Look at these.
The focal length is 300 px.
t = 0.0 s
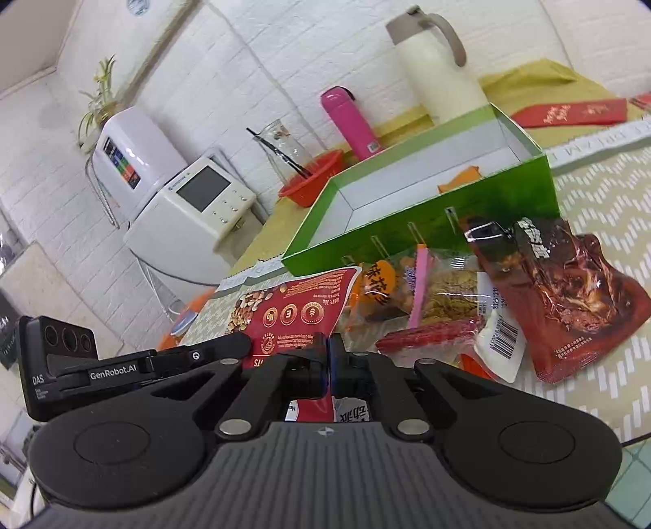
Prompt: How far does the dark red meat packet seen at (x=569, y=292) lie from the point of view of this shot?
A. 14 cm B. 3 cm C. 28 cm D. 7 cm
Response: A

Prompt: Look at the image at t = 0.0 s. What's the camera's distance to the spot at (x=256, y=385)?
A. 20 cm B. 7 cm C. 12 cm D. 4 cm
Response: B

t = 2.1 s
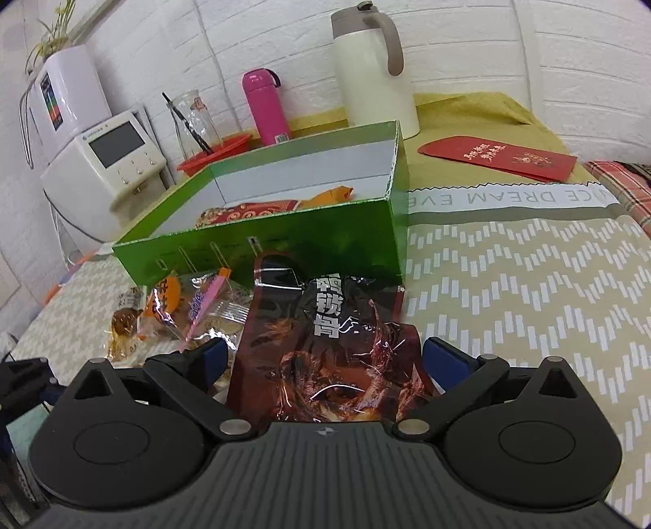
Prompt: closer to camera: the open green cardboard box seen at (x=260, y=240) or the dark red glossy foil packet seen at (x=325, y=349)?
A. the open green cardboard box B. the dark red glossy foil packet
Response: B

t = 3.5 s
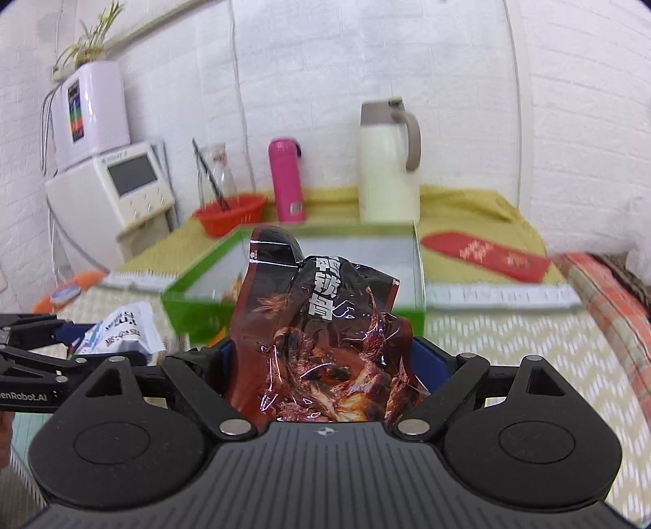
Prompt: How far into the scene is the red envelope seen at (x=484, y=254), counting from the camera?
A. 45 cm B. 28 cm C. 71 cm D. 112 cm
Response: A

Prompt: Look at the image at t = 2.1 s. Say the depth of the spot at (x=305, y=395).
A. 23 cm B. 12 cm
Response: B

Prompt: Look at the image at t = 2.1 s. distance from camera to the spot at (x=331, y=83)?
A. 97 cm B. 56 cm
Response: B

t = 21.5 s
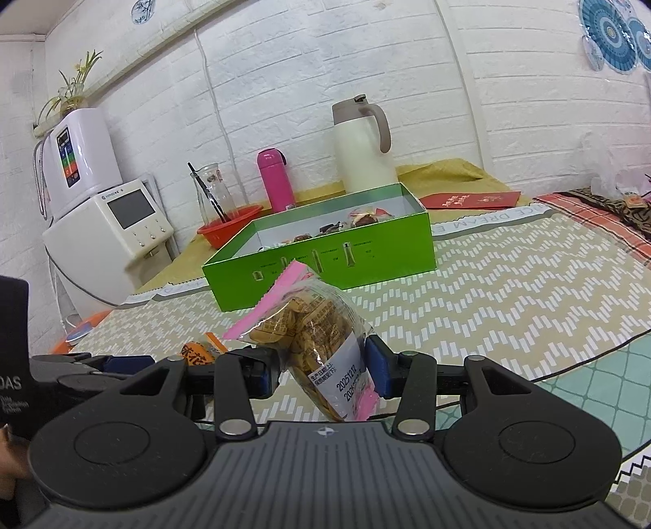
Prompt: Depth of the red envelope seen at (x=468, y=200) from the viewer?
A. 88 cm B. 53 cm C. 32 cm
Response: B

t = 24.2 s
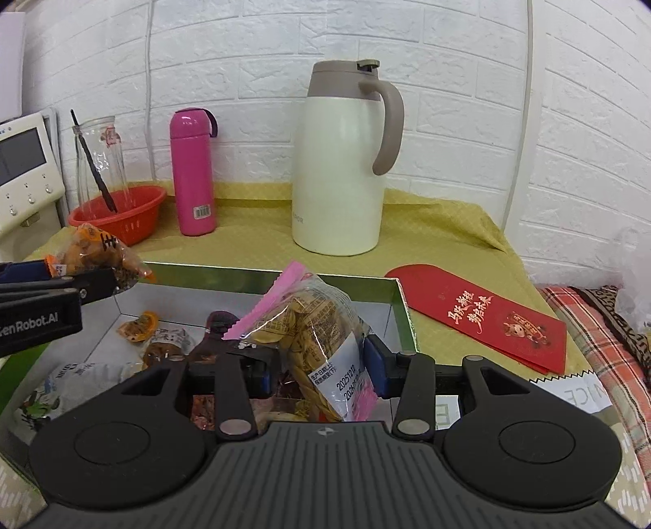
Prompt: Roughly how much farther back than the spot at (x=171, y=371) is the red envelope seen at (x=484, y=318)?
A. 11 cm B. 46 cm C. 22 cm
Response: C

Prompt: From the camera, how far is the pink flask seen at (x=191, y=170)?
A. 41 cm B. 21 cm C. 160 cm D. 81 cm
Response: A

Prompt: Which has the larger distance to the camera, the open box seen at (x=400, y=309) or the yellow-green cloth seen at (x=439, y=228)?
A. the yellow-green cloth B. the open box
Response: A

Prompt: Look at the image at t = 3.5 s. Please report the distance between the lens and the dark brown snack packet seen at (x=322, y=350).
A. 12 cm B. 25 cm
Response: A

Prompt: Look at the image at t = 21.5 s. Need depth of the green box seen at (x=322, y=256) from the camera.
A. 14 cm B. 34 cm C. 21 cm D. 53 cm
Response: B

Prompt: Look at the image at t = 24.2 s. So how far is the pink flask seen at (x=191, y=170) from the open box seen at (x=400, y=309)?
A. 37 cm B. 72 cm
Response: A

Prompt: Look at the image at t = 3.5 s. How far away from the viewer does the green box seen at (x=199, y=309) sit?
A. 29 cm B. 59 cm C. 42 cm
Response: A

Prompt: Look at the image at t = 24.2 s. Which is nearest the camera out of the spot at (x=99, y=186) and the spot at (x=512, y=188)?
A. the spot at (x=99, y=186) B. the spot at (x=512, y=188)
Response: A

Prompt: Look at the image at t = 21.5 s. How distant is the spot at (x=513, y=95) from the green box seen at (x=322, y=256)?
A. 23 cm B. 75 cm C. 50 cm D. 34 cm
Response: B

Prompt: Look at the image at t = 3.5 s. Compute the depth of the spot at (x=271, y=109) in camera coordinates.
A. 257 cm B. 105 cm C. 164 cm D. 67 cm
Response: D

